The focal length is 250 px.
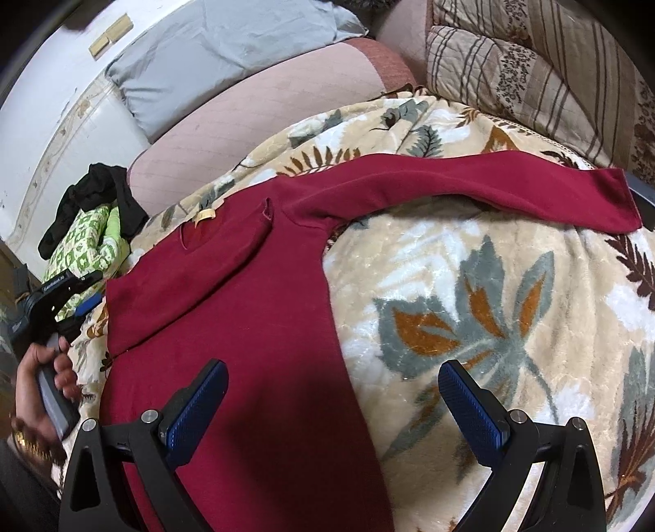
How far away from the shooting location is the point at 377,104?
390 millimetres

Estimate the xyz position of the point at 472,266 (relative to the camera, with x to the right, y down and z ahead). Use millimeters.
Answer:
(108, -18, 170)

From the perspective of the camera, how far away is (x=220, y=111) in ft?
1.327

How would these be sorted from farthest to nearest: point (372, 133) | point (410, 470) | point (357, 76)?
point (357, 76)
point (372, 133)
point (410, 470)

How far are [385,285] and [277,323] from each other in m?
0.089

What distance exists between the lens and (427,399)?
0.135 meters

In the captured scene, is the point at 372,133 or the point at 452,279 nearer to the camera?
the point at 452,279

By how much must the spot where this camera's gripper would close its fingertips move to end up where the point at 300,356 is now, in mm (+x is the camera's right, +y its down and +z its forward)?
(-21, 11, 46)

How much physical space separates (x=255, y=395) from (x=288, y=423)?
0.035m

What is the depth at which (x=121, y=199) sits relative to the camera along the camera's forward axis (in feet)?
1.436

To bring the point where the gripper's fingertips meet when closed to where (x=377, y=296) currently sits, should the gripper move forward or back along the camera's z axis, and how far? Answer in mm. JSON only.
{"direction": "forward", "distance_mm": 56}

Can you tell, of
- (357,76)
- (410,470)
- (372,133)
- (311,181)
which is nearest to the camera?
(410,470)

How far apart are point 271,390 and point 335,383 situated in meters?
0.048

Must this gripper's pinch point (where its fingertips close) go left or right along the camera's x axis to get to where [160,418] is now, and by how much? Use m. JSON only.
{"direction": "left", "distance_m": 0.058}

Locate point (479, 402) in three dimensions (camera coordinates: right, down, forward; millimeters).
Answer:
(54, 40, 72)

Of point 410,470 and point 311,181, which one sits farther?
point 311,181

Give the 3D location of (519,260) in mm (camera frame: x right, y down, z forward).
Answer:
(144, -22, 151)

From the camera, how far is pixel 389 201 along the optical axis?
21.2 centimetres

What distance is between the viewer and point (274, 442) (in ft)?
0.473

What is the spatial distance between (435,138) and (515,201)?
0.622ft

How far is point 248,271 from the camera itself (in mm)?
246

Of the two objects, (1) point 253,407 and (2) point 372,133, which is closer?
(1) point 253,407

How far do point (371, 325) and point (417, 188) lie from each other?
0.119 m

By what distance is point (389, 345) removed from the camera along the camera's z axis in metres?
0.165

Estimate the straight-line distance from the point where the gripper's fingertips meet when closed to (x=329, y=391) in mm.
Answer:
38

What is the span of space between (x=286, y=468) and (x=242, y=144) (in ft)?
1.734

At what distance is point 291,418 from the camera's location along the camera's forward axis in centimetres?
15.1
